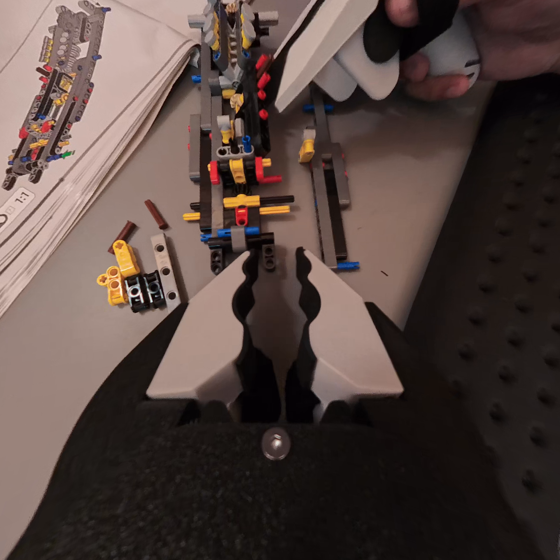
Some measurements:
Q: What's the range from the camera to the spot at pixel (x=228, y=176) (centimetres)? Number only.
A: 15.3
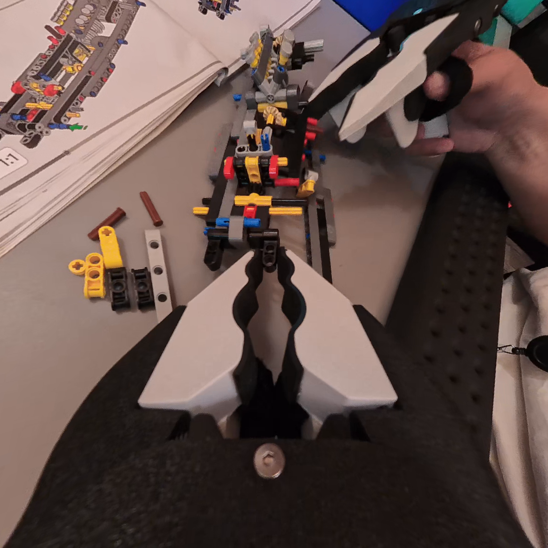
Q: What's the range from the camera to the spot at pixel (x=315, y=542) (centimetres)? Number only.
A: 3.9
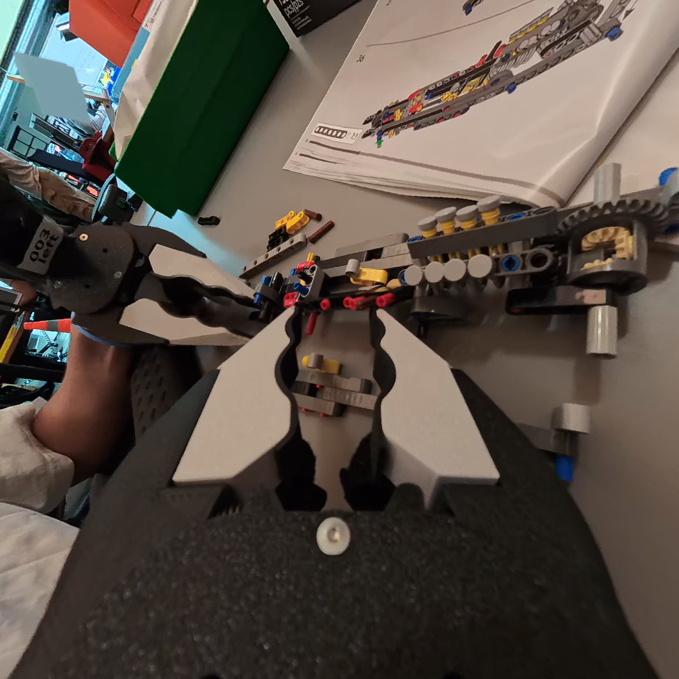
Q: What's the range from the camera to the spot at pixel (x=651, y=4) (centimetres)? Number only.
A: 10.8
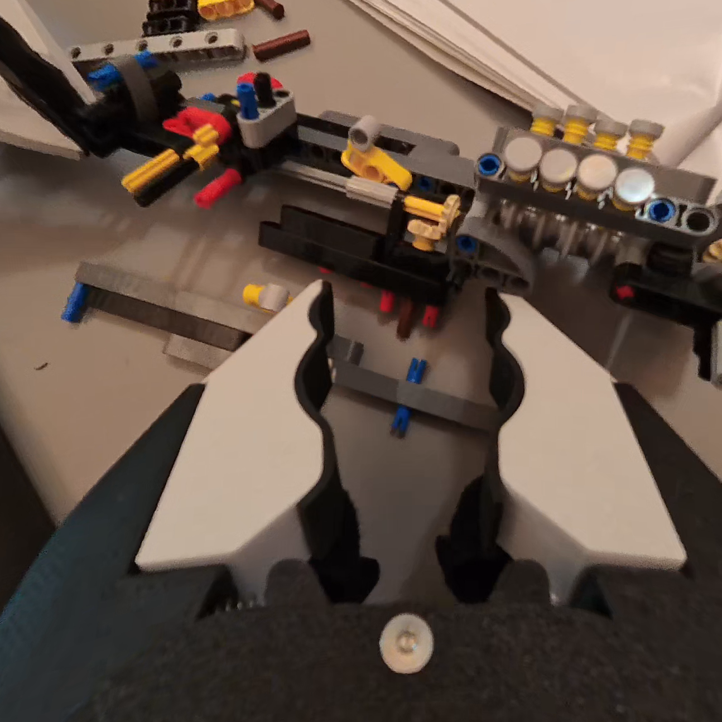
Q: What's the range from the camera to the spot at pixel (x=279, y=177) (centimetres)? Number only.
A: 17.7
